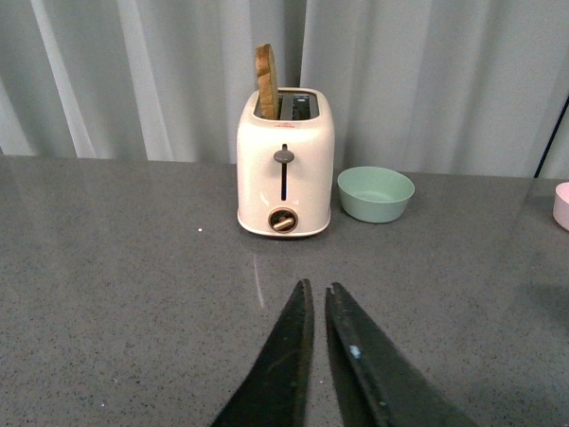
**Question:** What's the distance to the point at (542,14) from the camera position? Answer in inches. Return JSON.
**Answer:** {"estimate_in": 23.3}

**Question:** What's the distance to the point at (192,26) from the camera position? Answer in inches. Return JSON.
**Answer:** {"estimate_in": 25.5}

**Question:** What's the distance to the point at (126,87) from the camera position? Answer in inches. Return JSON.
**Answer:** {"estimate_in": 27.6}

**Question:** What's the distance to the point at (200,186) from the camera position? Answer in inches. Return JSON.
**Answer:** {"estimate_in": 27.0}

**Question:** What's the distance to the point at (48,85) from the camera position? Answer in inches. Return JSON.
**Answer:** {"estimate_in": 27.8}

**Question:** What's the distance to the point at (125,295) from the camera position? Answer in inches. Return JSON.
**Answer:** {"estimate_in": 17.3}

**Question:** i need the depth for the point at (100,243)
Answer in inches. Return JSON.
**Answer:** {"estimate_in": 20.8}

